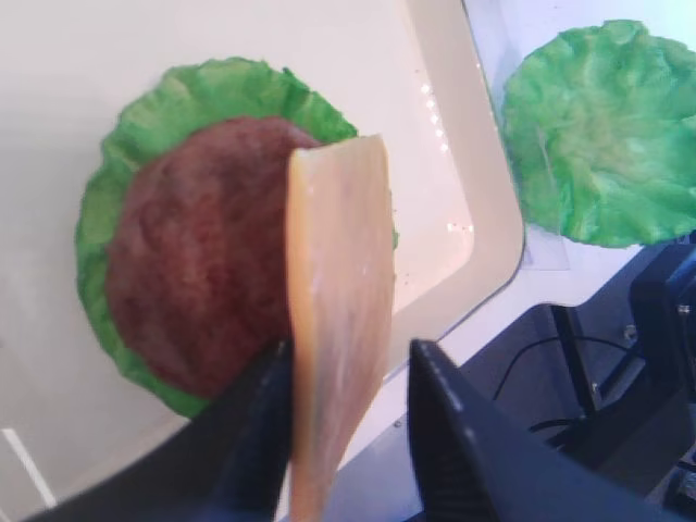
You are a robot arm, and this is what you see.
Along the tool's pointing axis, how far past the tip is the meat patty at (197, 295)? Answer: approximately 0.025 m
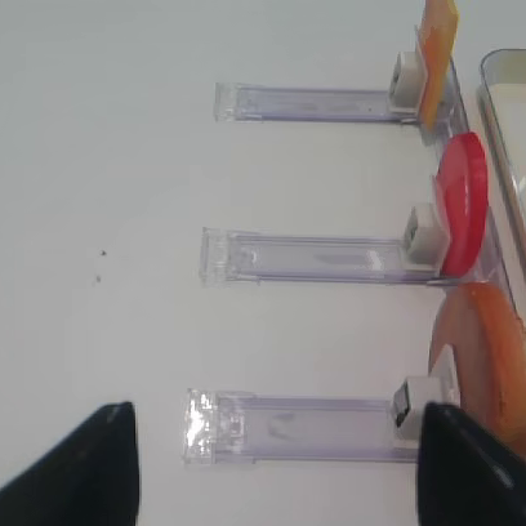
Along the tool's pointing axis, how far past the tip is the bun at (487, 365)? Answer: approximately 0.122 m
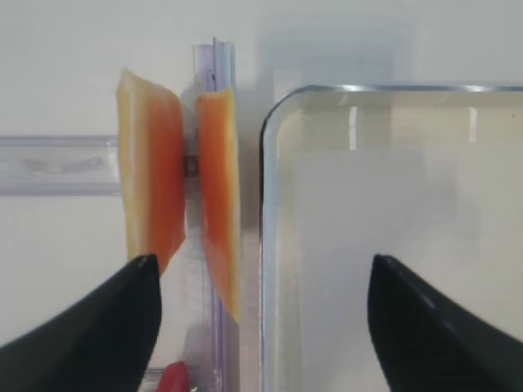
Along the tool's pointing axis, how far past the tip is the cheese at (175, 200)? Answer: approximately 0.081 m
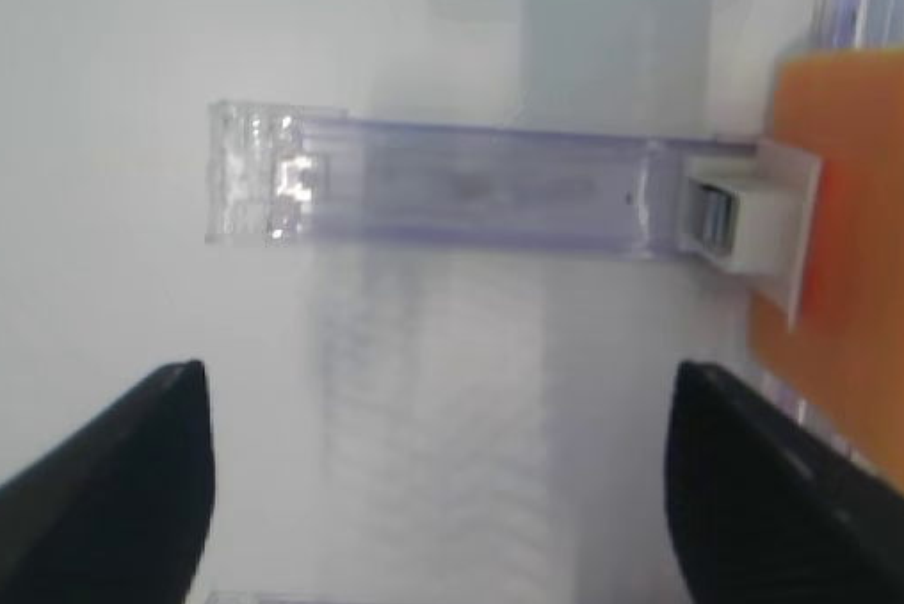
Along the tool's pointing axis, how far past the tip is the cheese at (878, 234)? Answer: approximately 0.058 m
